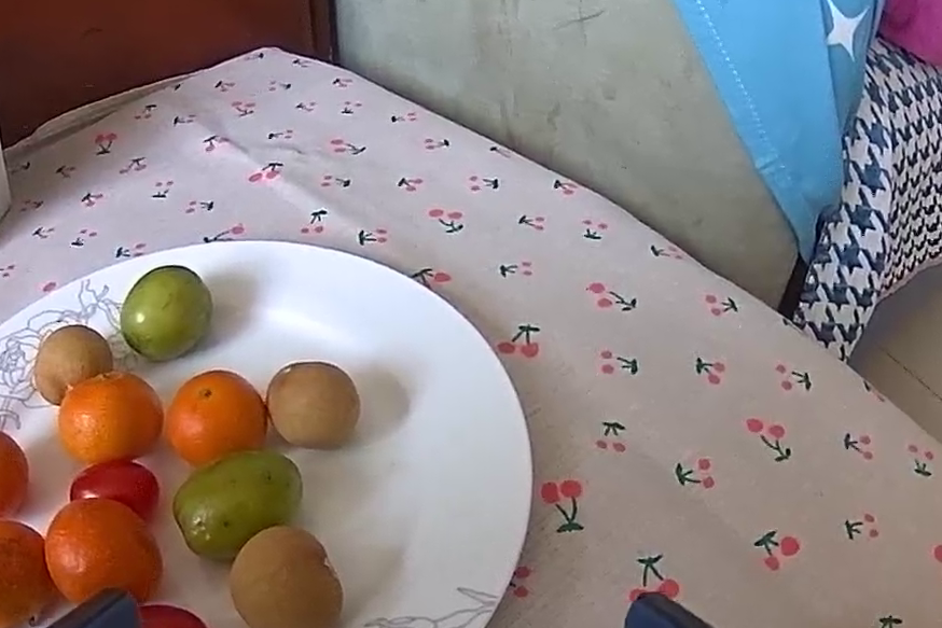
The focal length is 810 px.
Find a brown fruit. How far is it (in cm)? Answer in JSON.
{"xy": [287, 594], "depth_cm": 18.8}
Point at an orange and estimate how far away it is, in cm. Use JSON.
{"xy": [216, 414], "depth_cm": 22.5}
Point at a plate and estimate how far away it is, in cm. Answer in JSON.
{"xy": [419, 512], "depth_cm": 22.2}
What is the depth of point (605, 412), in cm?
25.0
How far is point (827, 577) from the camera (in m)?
0.207
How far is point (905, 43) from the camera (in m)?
0.340
